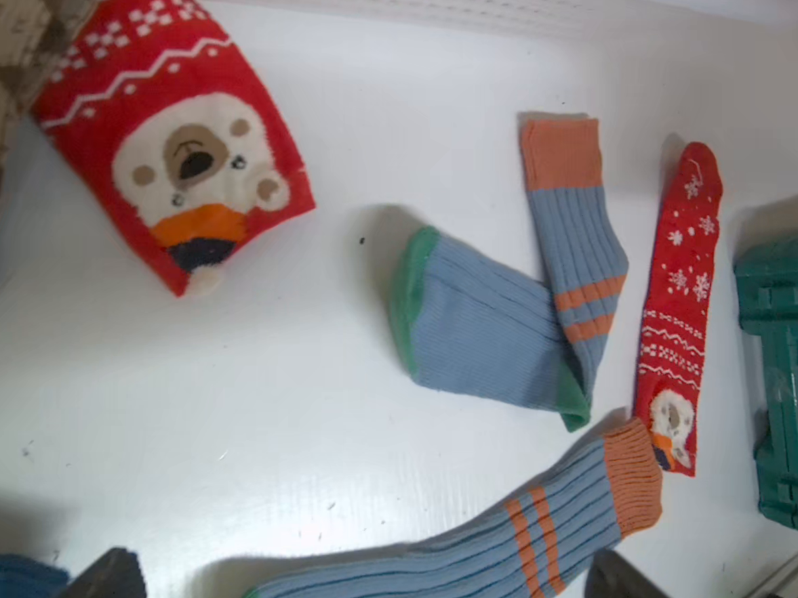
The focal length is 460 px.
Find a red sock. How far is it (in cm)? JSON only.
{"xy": [670, 372], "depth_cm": 34.6}
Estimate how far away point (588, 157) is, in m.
0.305
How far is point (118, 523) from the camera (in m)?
0.173
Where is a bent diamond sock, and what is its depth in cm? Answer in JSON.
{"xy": [475, 326], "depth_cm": 25.4}
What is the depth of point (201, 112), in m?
0.178
